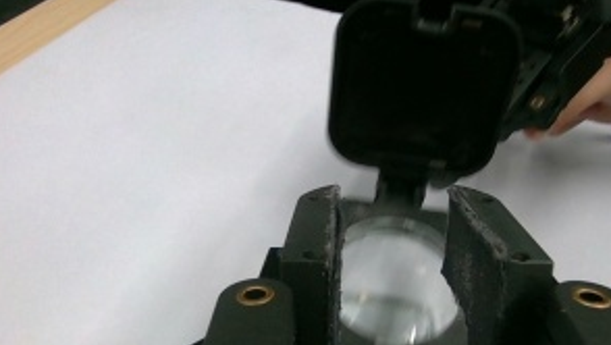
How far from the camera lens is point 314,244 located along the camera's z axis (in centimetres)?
8.1

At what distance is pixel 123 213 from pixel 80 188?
4.1 cm

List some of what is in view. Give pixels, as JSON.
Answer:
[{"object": "jar", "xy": [393, 298]}]

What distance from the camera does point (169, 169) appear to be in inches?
13.23

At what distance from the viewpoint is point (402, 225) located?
0.634 feet

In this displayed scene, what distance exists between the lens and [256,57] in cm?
43.2

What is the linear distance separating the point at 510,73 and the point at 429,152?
0.160ft

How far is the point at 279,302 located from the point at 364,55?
0.452 ft

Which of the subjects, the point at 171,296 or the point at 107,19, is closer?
the point at 171,296

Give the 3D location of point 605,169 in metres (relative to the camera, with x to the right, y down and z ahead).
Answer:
(0.235, -0.003, 0.329)

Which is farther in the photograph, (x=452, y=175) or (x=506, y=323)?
(x=452, y=175)

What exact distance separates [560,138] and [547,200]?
7.6 cm

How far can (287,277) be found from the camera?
7.6cm

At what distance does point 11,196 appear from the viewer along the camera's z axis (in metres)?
0.322

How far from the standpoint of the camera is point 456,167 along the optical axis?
20.6cm

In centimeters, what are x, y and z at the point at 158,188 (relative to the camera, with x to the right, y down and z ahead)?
(-10.0, 1.1, 32.4)

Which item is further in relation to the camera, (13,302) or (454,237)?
(13,302)

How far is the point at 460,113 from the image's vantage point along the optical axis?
0.193 meters
